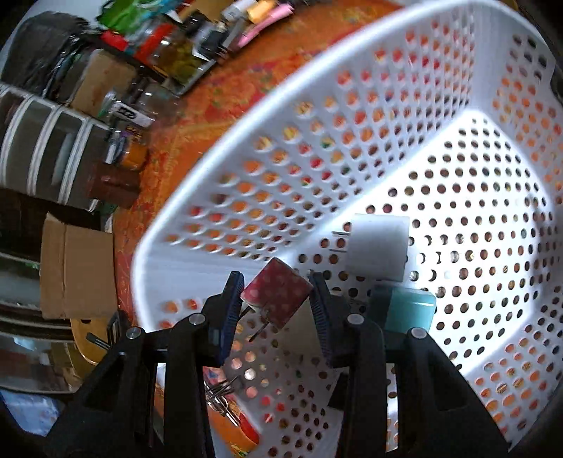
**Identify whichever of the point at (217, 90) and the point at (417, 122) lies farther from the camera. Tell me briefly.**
It's the point at (217, 90).

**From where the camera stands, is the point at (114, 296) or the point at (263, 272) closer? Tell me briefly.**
Looks like the point at (263, 272).

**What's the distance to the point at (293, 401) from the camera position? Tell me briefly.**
Somewhere near 12.6 centimeters.

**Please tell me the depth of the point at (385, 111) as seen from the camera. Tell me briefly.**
About 9.9 centimeters from the camera.

